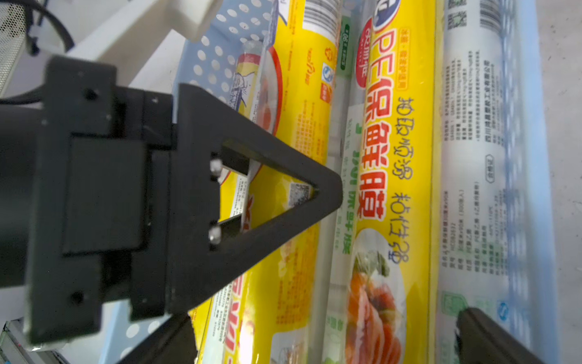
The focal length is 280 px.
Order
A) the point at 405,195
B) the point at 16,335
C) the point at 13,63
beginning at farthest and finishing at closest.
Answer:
1. the point at 16,335
2. the point at 13,63
3. the point at 405,195

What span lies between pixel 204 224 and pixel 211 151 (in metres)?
0.025

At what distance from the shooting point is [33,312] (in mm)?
77

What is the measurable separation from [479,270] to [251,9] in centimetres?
25.1

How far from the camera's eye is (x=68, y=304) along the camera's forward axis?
81 millimetres

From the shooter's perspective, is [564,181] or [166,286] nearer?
[166,286]

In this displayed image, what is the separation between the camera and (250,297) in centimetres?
13.6

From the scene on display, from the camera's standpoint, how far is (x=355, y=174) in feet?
0.551

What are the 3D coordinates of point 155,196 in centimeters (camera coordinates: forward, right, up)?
(9.5, -4.3, -0.4)

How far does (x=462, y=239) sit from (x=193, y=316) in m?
0.204

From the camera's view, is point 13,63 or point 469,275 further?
point 13,63

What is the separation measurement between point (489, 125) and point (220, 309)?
20.2 cm

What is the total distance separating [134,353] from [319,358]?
114 mm

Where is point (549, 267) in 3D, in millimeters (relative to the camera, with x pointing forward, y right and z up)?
(82, 84, -26)

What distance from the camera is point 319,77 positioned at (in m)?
0.147

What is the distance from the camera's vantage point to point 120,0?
0.136 m

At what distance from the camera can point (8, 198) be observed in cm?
9.1

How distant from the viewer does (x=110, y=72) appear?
0.288 feet

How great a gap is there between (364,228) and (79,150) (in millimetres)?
103

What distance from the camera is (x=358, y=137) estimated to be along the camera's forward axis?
0.173 m

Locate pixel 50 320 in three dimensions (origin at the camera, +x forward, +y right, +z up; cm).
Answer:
(7.9, -6.0, -3.2)

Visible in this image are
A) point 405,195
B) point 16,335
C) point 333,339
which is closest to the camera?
point 405,195
